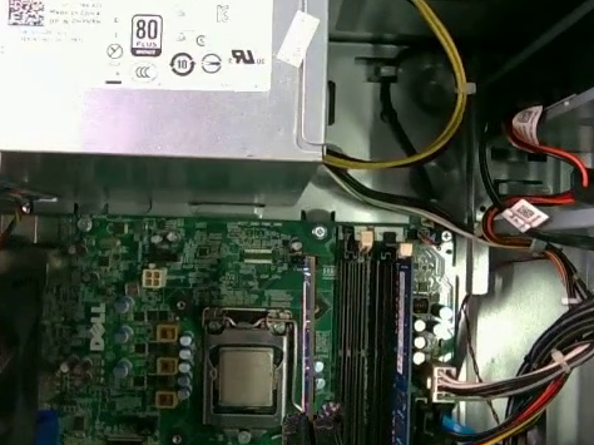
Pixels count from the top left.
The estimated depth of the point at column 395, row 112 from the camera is 29.9 centimeters.
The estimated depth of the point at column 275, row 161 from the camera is 14.2 centimeters.
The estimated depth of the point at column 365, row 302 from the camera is 27.9 centimeters.
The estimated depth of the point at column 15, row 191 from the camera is 23.1 centimeters.
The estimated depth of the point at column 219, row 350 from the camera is 27.1 centimeters.
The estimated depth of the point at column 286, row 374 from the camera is 27.4 centimeters.
